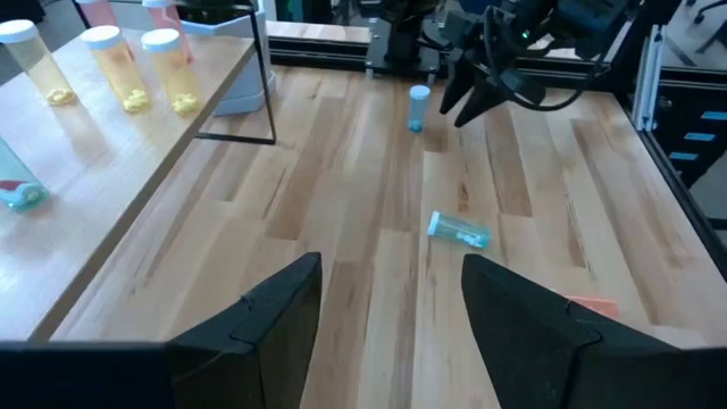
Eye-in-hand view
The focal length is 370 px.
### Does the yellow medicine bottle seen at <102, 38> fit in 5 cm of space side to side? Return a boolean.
True

